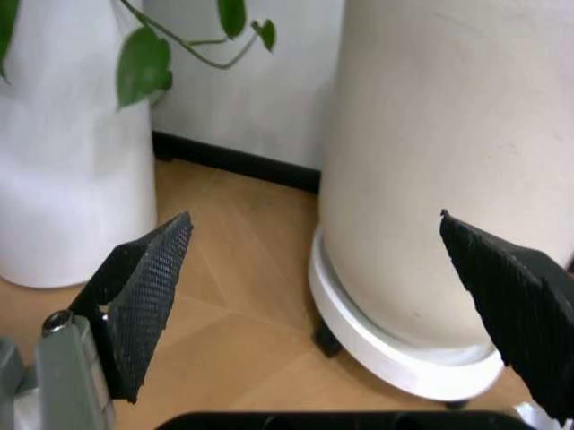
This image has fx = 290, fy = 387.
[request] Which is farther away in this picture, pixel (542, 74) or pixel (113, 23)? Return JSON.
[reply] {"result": "pixel (113, 23)"}
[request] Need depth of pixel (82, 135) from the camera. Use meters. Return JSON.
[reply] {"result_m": 0.490}
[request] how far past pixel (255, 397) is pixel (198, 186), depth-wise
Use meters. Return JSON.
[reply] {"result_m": 0.400}
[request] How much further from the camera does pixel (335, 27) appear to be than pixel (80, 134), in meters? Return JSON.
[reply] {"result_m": 0.282}
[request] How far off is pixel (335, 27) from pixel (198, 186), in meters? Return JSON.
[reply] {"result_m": 0.524}
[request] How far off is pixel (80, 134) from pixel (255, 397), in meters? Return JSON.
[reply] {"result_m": 0.450}
